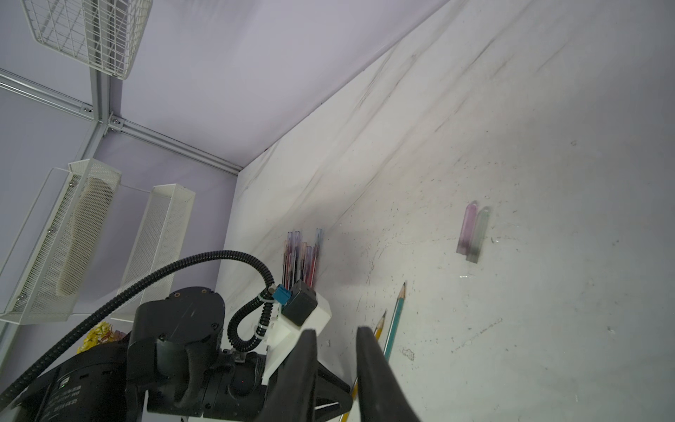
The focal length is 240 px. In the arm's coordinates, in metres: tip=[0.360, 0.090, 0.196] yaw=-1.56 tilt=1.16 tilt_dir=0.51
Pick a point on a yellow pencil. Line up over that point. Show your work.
Yellow pencil: pixel (380, 324)
Where the gripper would land: (488, 340)
Offset right in the image ≈ -0.113 m
Offset up in the image ≈ 0.014 m
Image right, in the arm's axes = (cos(yaw), sin(yaw)) = (cos(-1.56), sin(-1.56)) = (0.011, -1.000)
Image up, in the arm's axes = (-sin(yaw), cos(yaw)) = (1.000, 0.011)
Move = offset right × image right + offset up × image up = -0.113 × (0.011, -1.000) + 0.014 × (1.000, 0.011) = (0.013, 0.113) m
Goal = tip + move = (0.360, 0.090) + (0.013, 0.113) = (0.373, 0.203) m
Distance to move = √(0.013² + 0.113²) = 0.114 m
Lined up before moving (within 0.02 m)? 0.114 ≥ 0.02, so no
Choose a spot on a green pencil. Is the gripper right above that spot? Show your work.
Green pencil: pixel (402, 295)
Where the gripper would land: (488, 340)
Offset right in the image ≈ -0.077 m
Offset up in the image ≈ 0.042 m
Image right, in the arm's axes = (cos(yaw), sin(yaw)) = (cos(-1.56), sin(-1.56)) = (0.011, -1.000)
Image up, in the arm's axes = (-sin(yaw), cos(yaw)) = (1.000, 0.011)
Move = offset right × image right + offset up × image up = -0.077 × (0.011, -1.000) + 0.042 × (1.000, 0.011) = (0.041, 0.077) m
Goal = tip + move = (0.360, 0.090) + (0.041, 0.077) = (0.401, 0.167) m
Distance to move = √(0.041² + 0.077²) = 0.087 m
Lined up (within 0.02 m)? 0.087 ≥ 0.02, so no
